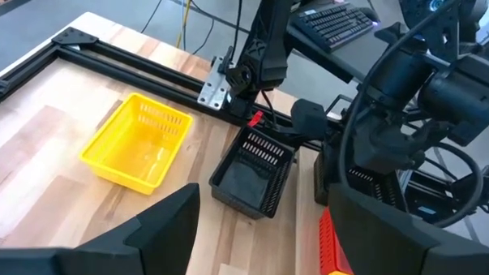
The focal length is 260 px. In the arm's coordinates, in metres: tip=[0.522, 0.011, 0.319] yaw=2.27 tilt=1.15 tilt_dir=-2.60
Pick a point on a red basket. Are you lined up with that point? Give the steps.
Red basket: at (333, 260)
Spot straight below the gripper: below the image
Gap right in the image ≈ 0.189 m
Gap up in the image ≈ 0.071 m
Image right, in the arm's axes = (cos(yaw), sin(yaw)) = (cos(2.27), sin(2.27)) = (-0.644, 0.765)
Image up, in the arm's axes = (-sin(yaw), cos(yaw)) = (-0.765, -0.644)
Move = gap right · image right + gap up · image up = 0.189 · (-0.644, 0.765) + 0.071 · (-0.765, -0.644) = (-0.176, 0.099) m
Target = tip + move = (0.522, 0.011) + (-0.176, 0.099) = (0.346, 0.110) m
Length of the move = √((-0.176)² + 0.099²) = 0.202 m
Lined up (within 0.02 m)? 0.202 ≥ 0.02, so no
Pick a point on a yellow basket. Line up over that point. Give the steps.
Yellow basket: at (128, 154)
Spot straight below the gripper: below the image
Gap right in the image ≈ -0.110 m
Gap up in the image ≈ 0.233 m
Image right, in the arm's axes = (cos(yaw), sin(yaw)) = (cos(2.27), sin(2.27)) = (-0.644, 0.765)
Image up, in the arm's axes = (-sin(yaw), cos(yaw)) = (-0.765, -0.644)
Move = gap right · image right + gap up · image up = -0.110 · (-0.644, 0.765) + 0.233 · (-0.765, -0.644) = (-0.107, -0.234) m
Target = tip + move = (0.522, 0.011) + (-0.107, -0.234) = (0.415, -0.223) m
Length of the move = √((-0.107)² + (-0.234)²) = 0.257 m
Lined up to begin with (within 0.02 m)? 0.257 ≥ 0.02, so no
